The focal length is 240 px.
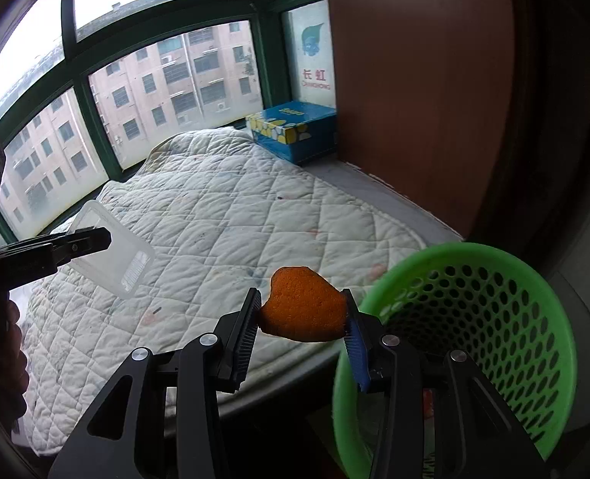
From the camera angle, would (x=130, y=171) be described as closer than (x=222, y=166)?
No

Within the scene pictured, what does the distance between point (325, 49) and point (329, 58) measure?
0.050 meters

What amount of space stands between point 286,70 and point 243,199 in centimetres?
59.2

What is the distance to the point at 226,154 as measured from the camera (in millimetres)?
563

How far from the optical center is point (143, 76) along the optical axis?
48.8cm

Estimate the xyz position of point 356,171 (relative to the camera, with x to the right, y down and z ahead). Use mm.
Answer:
(118, -130, 429)

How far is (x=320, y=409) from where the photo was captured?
0.308 metres

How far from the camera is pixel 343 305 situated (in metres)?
0.106

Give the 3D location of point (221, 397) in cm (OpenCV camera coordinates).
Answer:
(-7.1, 15.3, 18.3)

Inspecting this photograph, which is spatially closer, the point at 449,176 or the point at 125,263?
the point at 125,263

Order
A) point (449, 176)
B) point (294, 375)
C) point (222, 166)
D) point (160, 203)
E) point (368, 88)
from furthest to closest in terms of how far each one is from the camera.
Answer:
point (222, 166)
point (160, 203)
point (368, 88)
point (449, 176)
point (294, 375)

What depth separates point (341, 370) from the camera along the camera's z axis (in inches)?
5.63

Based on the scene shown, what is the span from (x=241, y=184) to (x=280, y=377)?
35.0 centimetres

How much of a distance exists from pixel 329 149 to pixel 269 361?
0.432m

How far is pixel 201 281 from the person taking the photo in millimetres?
287

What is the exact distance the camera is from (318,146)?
1.523 ft

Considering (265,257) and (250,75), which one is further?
(250,75)

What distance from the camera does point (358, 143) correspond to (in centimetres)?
38.9

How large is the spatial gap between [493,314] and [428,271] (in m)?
0.138

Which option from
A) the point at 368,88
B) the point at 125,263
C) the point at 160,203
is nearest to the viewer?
the point at 125,263

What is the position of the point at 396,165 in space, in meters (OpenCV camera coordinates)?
(0.161, -0.118, 0.336)

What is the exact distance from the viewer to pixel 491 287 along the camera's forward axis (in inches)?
7.91

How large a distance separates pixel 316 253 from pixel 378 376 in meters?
0.231
